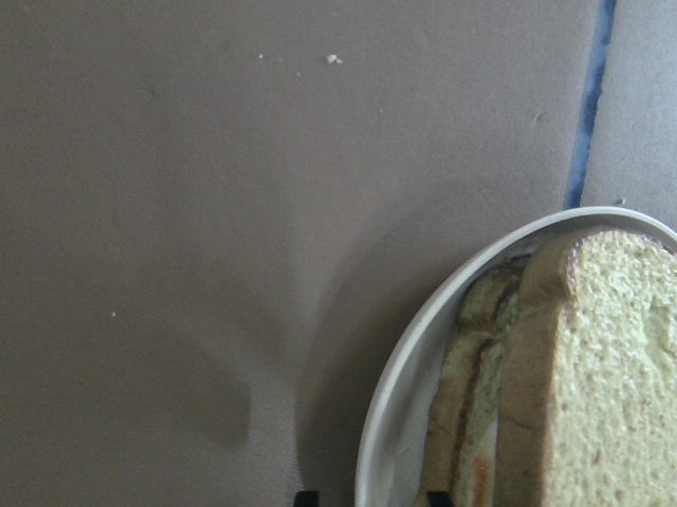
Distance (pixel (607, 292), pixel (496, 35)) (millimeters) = 108
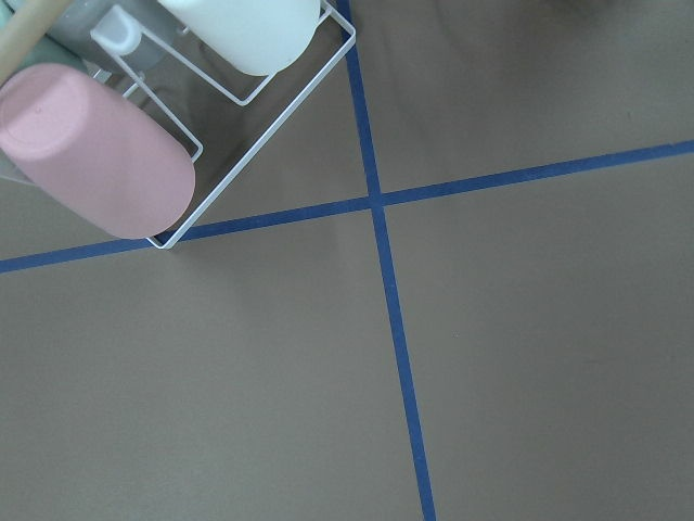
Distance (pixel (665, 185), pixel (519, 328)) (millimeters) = 160
